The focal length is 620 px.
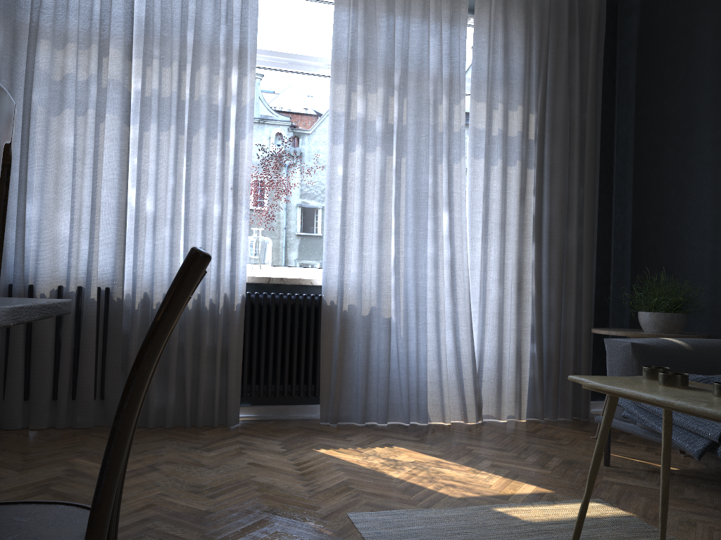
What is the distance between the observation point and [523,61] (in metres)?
3.97

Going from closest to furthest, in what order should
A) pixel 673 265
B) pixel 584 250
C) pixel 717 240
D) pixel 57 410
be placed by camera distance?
pixel 57 410 < pixel 717 240 < pixel 673 265 < pixel 584 250

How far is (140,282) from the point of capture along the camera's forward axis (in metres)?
3.30

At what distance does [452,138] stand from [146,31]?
1809mm

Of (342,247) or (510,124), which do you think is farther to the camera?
(510,124)

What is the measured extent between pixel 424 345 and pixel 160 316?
2.99 meters

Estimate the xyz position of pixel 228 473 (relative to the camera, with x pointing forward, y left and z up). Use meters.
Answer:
(2.56, 0.54, -0.80)

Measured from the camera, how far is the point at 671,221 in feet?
12.5

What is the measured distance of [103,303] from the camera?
3321 mm

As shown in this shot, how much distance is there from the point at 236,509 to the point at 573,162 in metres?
3.02

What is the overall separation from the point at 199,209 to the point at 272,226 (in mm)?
590

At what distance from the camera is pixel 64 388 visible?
3228 mm

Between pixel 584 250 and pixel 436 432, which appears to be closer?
pixel 436 432

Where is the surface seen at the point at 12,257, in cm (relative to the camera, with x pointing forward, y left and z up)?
(321, 179, 11)

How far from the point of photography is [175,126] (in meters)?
3.40

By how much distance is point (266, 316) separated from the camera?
354cm

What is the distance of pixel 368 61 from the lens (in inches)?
144

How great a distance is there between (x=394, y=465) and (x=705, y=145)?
2551 millimetres

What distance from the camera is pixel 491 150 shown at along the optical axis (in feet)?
12.6

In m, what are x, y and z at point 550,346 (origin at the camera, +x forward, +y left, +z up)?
(3.98, -1.22, -0.43)

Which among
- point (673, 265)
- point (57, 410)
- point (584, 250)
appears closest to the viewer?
point (57, 410)

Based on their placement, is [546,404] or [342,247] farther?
[546,404]

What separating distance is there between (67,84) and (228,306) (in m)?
1.45
